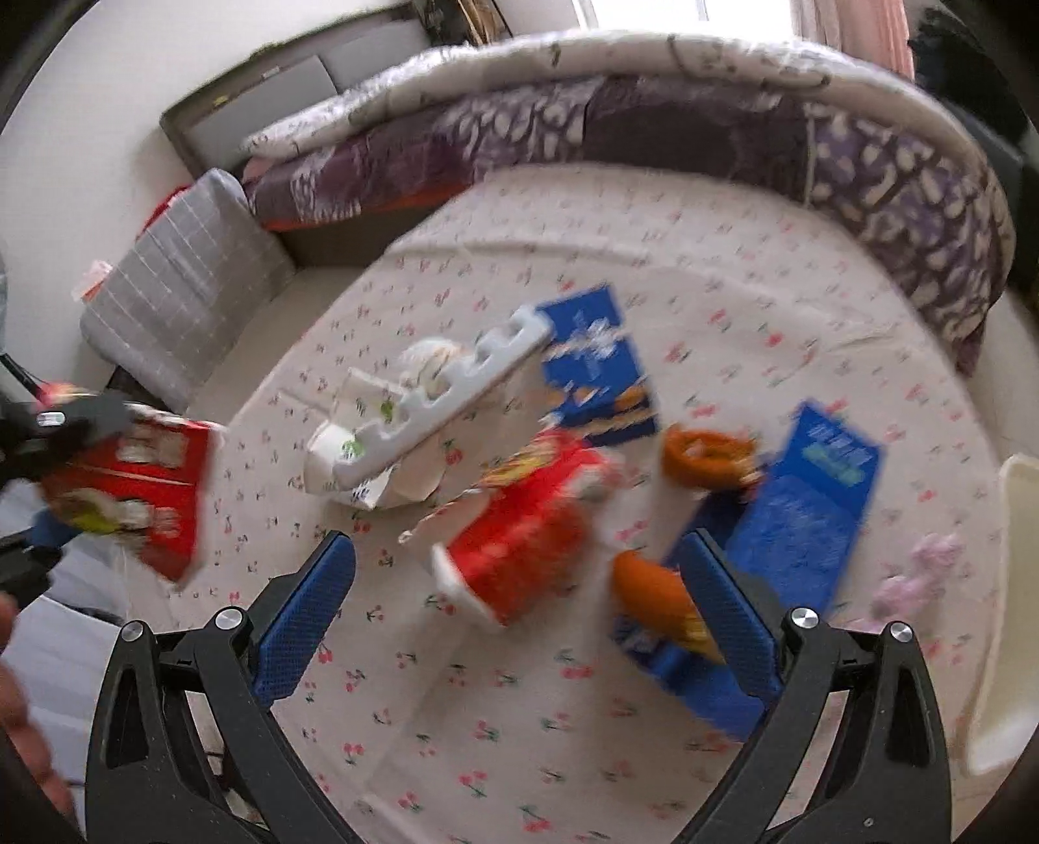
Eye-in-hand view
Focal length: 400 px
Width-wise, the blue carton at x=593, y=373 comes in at 0.05m.
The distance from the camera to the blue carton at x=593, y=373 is 0.22m.
